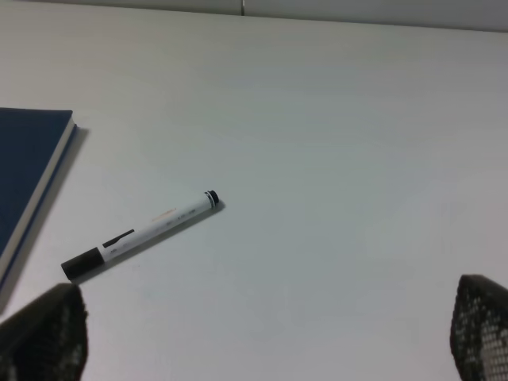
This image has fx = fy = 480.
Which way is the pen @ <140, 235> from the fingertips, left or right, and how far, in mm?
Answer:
99 millimeters to the left
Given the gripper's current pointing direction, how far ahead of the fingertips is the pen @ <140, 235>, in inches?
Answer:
10.6 inches
